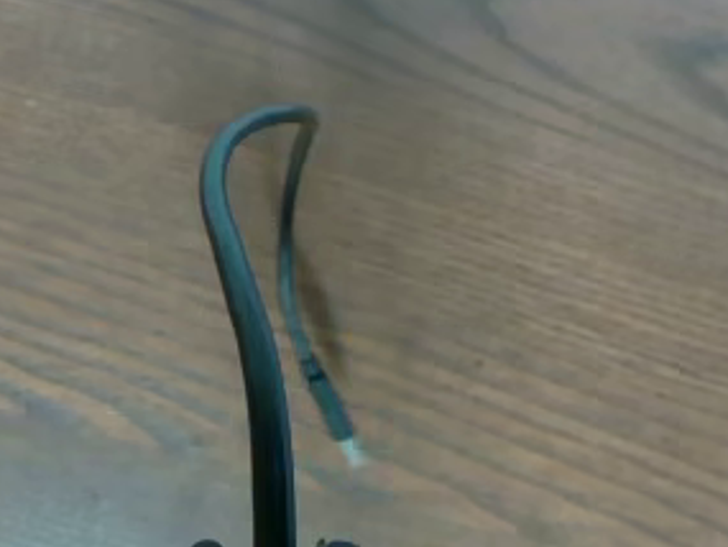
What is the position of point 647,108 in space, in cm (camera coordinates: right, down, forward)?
(14.0, -8.2, 43.2)

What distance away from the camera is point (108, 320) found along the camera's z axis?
353 mm

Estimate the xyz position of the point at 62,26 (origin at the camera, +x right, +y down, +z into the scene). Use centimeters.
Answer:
(-14.2, -11.6, 37.9)

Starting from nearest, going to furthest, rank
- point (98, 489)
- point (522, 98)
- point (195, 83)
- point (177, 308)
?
point (98, 489), point (177, 308), point (195, 83), point (522, 98)

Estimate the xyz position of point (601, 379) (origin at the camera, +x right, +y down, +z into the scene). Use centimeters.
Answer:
(10.8, 4.9, 39.3)

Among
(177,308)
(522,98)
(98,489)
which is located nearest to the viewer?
(98,489)

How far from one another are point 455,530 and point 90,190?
22.0 cm

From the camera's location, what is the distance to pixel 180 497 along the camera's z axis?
1.123 feet

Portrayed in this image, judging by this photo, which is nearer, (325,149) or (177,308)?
(177,308)

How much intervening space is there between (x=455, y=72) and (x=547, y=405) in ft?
0.541

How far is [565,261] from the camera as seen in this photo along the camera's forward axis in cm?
40.4

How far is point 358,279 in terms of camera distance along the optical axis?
14.97 inches

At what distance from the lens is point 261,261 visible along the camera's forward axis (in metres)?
0.373

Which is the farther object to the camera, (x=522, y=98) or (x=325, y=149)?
(x=522, y=98)

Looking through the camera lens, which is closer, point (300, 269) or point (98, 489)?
point (98, 489)

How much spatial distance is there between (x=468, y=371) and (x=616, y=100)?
159 millimetres

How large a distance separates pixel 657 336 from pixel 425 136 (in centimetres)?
14.4

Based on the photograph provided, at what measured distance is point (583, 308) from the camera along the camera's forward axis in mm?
400

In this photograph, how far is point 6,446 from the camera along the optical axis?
0.332 metres

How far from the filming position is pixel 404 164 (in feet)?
1.306

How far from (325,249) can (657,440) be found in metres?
0.175

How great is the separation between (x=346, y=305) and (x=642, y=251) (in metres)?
0.147

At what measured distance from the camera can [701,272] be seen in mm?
417
